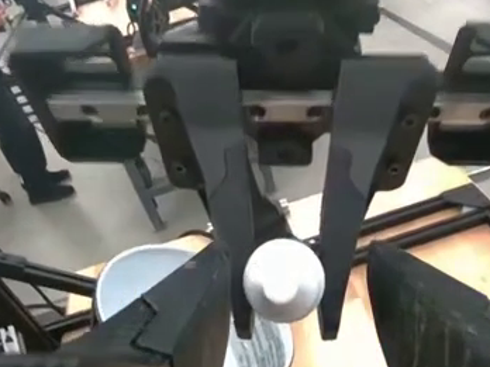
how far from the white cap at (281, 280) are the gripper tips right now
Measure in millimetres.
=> Estimated at 6 mm.
